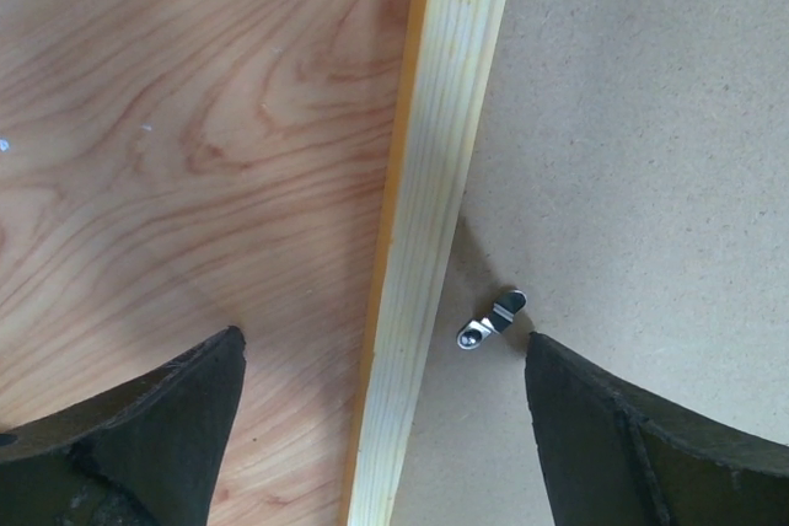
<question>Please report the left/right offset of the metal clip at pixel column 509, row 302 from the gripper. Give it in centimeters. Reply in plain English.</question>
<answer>I'd say 3.7 centimetres to the right.</answer>
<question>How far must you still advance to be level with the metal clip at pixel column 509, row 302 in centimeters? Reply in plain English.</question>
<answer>Roughly 1.2 centimetres.</answer>
